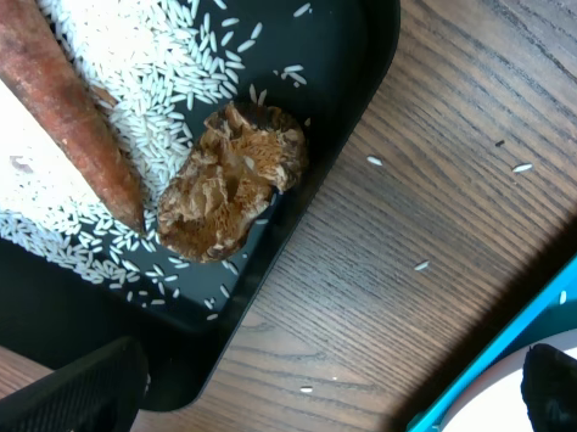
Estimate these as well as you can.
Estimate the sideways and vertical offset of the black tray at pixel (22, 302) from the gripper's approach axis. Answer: left by 5.4 in, down by 1.4 in
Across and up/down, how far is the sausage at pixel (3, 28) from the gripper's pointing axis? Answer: left by 4.2 in, up by 2.8 in
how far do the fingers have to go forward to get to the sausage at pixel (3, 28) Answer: around 2.8 in
